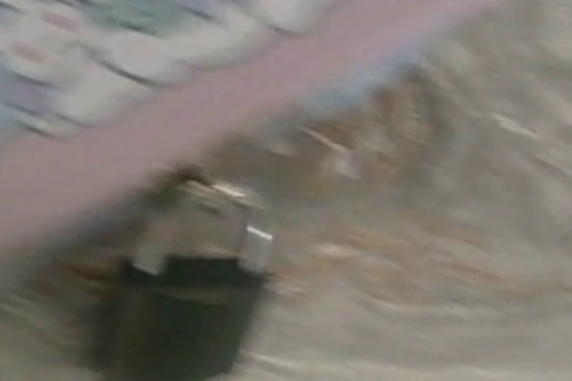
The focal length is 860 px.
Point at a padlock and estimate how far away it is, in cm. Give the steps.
Position in the image: (175, 318)
Edges: (121, 263), (256, 318)
Span in pixels = √((256 − 121)² + (318 − 263)²) = 146 px
Real span ≈ 3.2 cm
Distance = focal length × real span / span in pixels = 860 × 3.2 / 146 = 18.8 cm
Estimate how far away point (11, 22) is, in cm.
11.7
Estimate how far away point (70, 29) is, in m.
0.120
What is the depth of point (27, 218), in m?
0.114
